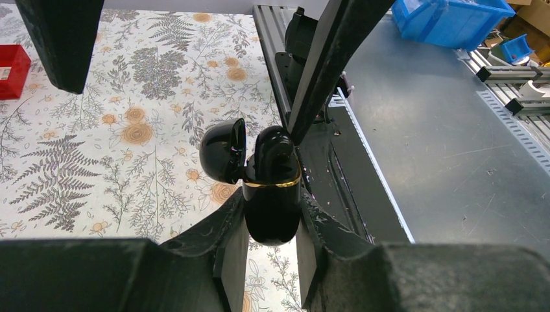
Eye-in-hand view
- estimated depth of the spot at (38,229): 330 mm
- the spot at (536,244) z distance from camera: 419 mm
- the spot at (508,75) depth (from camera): 670 mm
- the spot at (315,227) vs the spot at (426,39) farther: the spot at (426,39)
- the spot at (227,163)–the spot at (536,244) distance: 536 mm
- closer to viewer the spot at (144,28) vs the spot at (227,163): the spot at (227,163)
